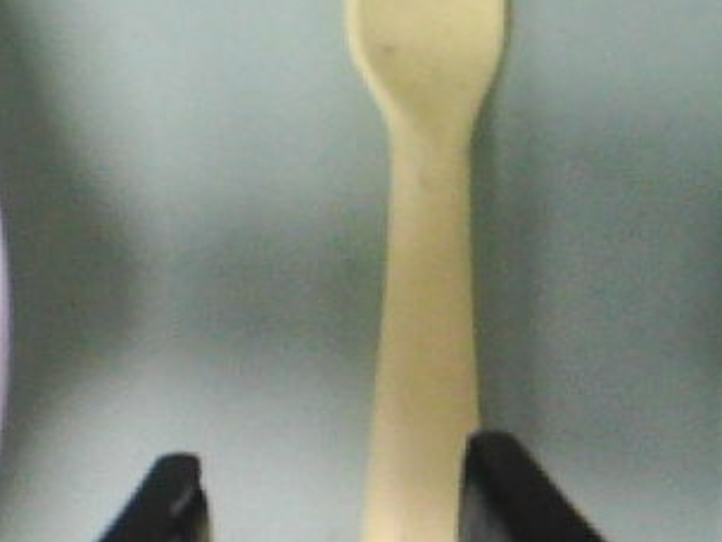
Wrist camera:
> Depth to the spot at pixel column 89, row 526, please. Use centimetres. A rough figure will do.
Approximately 19 cm.
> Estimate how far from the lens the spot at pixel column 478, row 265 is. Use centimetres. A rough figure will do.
I'd estimate 19 cm.
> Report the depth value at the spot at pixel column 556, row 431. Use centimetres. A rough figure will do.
About 19 cm.
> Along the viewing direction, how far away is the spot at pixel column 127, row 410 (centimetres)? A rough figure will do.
Maybe 19 cm.
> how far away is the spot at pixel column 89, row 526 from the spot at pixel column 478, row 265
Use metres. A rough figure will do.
The distance is about 0.08 m.
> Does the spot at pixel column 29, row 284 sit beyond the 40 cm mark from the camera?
no
